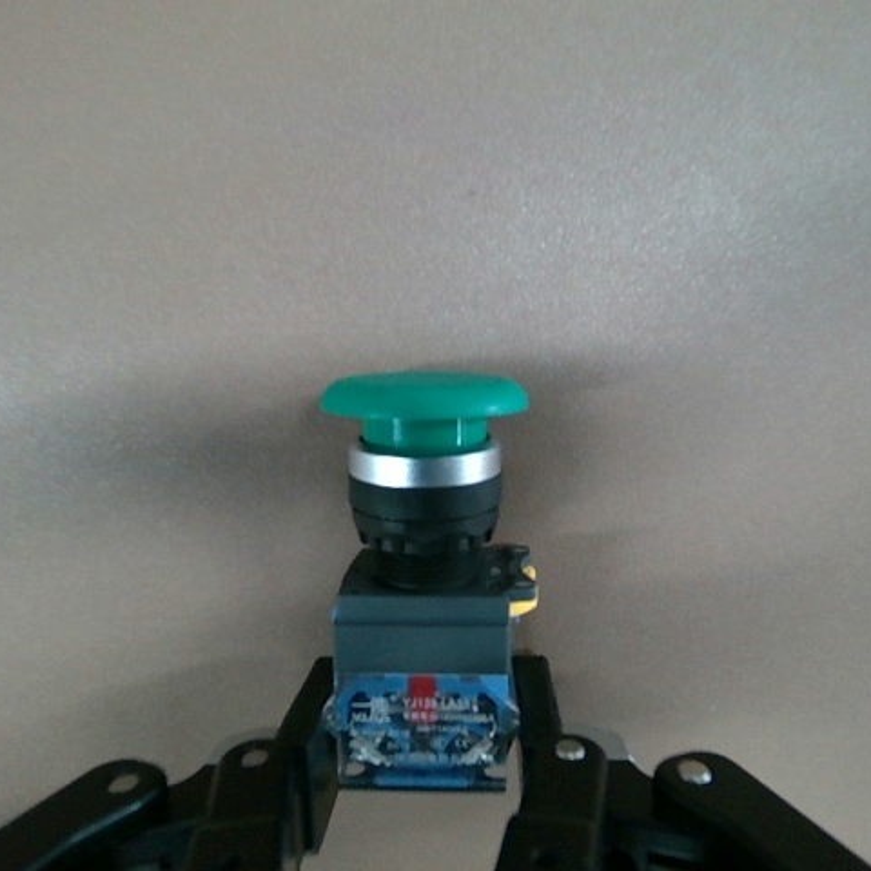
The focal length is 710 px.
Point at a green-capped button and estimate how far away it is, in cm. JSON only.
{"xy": [412, 412], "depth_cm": 12.5}
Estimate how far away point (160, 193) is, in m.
0.14
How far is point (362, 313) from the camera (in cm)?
14.8
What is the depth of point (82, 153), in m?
0.14
